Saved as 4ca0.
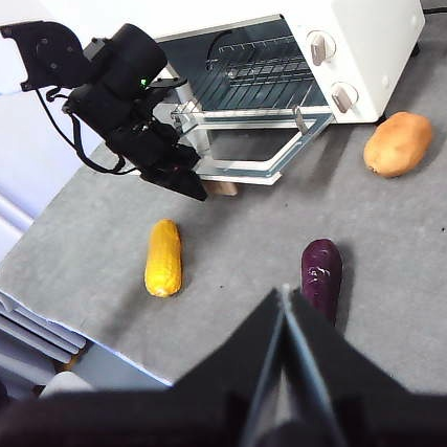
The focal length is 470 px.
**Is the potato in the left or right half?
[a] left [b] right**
[b]

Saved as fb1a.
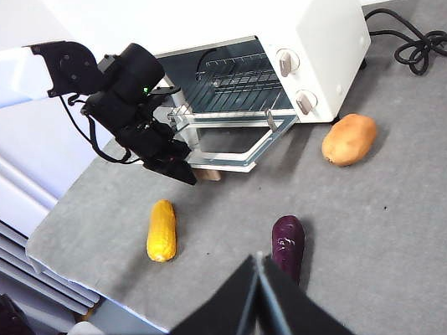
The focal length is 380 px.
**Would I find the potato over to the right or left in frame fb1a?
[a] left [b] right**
[b]

